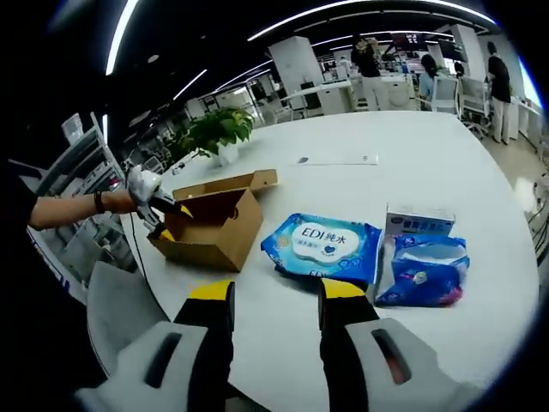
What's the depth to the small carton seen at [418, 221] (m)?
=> The depth is 0.199 meters.
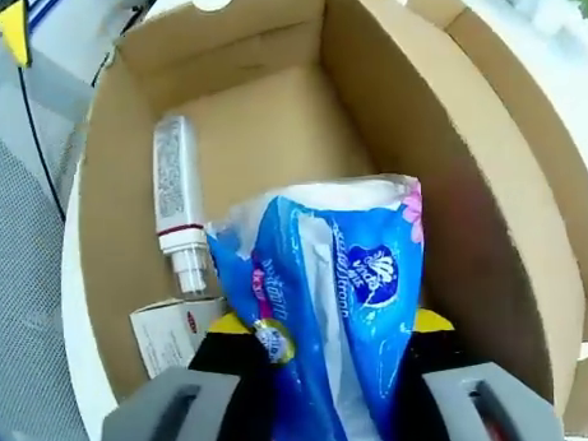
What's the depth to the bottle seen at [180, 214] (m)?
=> The depth is 0.142 meters.
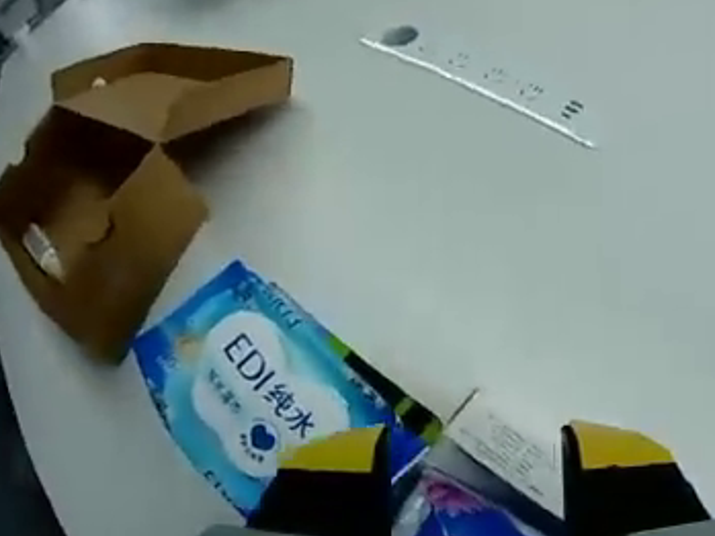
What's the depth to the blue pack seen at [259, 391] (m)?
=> The depth is 0.237 meters.
